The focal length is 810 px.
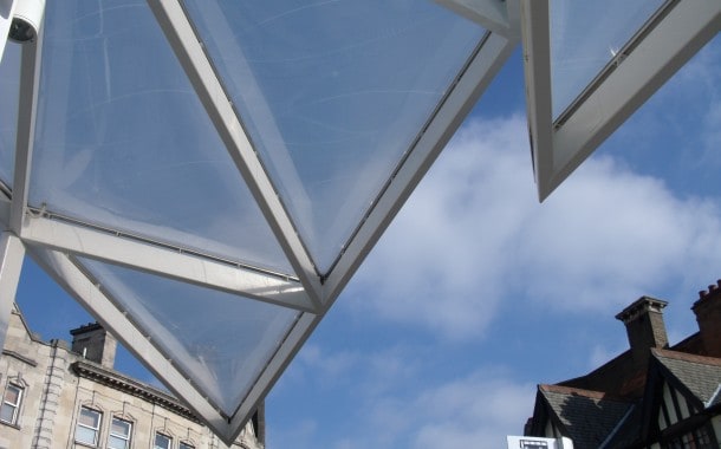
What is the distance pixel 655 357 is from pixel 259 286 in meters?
17.3

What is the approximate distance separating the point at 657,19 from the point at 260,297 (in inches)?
285

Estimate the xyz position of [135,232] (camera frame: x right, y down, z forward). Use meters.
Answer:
(-3.43, 0.12, 12.39)

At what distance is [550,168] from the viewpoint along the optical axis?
8.16 metres

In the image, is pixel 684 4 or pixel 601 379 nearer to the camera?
pixel 684 4

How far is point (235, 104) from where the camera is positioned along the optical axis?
984 centimetres

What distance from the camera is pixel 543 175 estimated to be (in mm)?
8188

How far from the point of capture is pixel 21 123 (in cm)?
995

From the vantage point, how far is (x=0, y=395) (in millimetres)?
29312

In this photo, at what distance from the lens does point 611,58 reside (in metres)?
7.91

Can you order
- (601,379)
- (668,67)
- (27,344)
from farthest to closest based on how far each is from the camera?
(601,379) > (27,344) > (668,67)

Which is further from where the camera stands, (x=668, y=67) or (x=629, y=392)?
(x=629, y=392)

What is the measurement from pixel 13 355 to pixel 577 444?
20.7m

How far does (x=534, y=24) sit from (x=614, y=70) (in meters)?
1.44

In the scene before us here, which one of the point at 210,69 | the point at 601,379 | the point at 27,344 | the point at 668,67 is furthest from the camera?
the point at 601,379

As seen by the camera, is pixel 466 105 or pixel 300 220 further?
pixel 300 220

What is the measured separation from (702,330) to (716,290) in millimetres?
2070

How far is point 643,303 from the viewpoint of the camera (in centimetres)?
3422

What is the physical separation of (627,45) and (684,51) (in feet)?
2.62

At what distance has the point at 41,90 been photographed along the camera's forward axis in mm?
10141

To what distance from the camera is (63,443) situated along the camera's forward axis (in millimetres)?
31344

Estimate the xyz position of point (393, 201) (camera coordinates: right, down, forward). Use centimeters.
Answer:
(43, -31, 1080)

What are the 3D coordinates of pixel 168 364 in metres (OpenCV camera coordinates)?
(-3.63, 2.65, 15.38)
